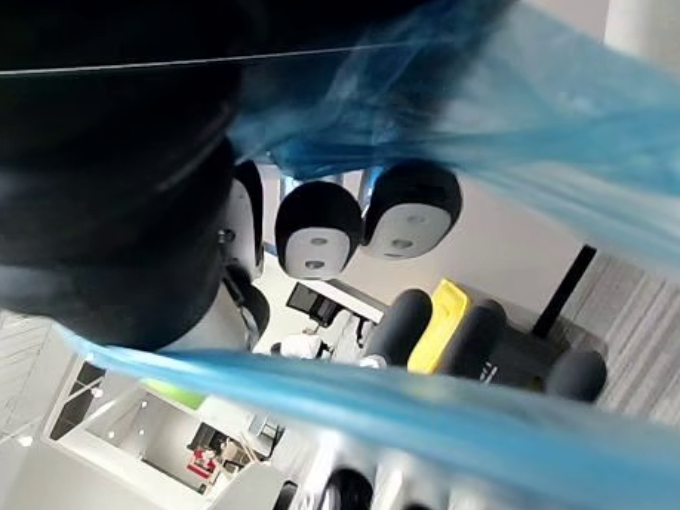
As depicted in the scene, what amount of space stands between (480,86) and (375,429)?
0.181 feet

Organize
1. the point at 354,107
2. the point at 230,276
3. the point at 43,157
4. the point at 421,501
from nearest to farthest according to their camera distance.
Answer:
the point at 43,157 → the point at 354,107 → the point at 230,276 → the point at 421,501

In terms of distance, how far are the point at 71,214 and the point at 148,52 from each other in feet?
0.070

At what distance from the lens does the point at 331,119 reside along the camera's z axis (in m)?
0.077

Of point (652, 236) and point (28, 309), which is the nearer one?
point (28, 309)

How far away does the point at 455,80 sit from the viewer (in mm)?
72

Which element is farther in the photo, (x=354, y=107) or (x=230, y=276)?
(x=230, y=276)

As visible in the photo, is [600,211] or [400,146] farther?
[600,211]

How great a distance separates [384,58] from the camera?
65 millimetres

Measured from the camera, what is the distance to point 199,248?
66mm

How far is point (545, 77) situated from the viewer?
75 millimetres

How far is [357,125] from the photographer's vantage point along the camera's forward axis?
0.080 metres

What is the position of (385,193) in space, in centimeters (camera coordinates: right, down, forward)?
(1.0, -1.5, 10.9)

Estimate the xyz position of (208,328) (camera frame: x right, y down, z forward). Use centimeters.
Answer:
(-2.8, 1.6, 9.3)

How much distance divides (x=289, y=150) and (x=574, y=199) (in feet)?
0.248

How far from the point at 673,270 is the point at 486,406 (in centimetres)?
10.3

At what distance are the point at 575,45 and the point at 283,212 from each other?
6.3cm

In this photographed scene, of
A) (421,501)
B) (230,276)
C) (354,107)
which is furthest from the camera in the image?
(421,501)

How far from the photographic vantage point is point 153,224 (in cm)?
5.8

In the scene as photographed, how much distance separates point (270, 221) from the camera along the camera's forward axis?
0.112m

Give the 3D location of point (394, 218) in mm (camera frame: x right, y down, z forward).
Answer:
(13, -9, 116)

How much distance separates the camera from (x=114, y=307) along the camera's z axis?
6.7cm

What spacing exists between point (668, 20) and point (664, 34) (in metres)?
0.021
